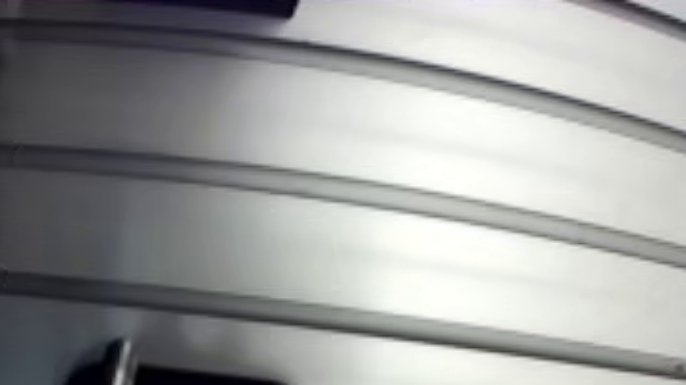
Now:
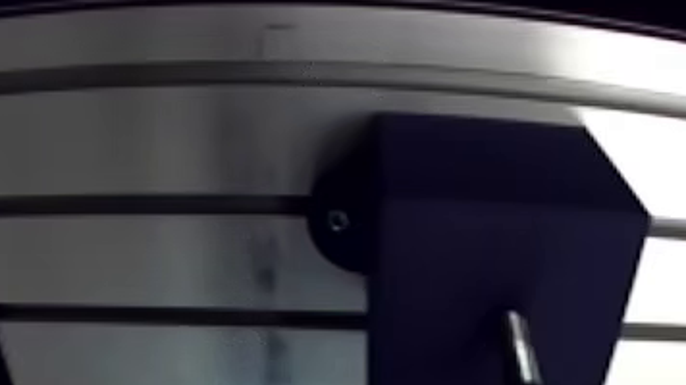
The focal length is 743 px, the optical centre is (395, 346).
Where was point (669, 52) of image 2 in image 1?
out of view
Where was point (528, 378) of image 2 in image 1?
moved
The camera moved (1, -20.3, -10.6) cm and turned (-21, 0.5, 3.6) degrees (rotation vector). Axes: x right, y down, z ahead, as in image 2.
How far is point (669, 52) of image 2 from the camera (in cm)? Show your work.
In image 1: out of view, so can't triangulate
Depth by eye ≈ 22.9 cm
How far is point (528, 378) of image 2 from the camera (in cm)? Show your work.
In image 1: it moved, so can't triangulate
Depth by eye ≈ 18.2 cm
